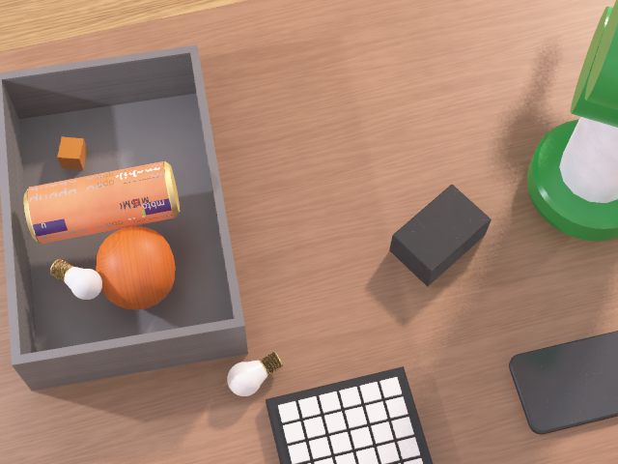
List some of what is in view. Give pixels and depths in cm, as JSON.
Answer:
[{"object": "bulb", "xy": [252, 374], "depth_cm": 91.3}, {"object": "box", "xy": [439, 235], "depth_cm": 96.8}]

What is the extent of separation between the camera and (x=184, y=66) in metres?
1.026

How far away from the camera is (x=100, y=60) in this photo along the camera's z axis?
1.001m

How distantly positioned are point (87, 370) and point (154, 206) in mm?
158

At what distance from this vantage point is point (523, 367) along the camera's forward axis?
0.942 metres

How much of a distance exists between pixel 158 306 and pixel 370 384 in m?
0.213

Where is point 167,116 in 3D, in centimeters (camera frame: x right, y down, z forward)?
(-14.7, -12.0, 105.9)

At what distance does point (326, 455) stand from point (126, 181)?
303 millimetres

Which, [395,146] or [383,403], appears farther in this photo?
[395,146]

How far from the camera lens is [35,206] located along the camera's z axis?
0.914 meters

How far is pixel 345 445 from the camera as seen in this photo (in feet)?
2.950

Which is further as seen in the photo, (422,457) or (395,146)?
(395,146)

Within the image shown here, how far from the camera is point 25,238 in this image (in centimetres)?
98.1

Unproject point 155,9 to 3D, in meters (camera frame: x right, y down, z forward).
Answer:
(-0.296, -0.430, 1.974)

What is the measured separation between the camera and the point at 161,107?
1064 millimetres

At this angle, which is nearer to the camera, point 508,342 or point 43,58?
point 508,342

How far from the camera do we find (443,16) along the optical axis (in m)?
1.125

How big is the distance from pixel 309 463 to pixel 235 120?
0.369 metres
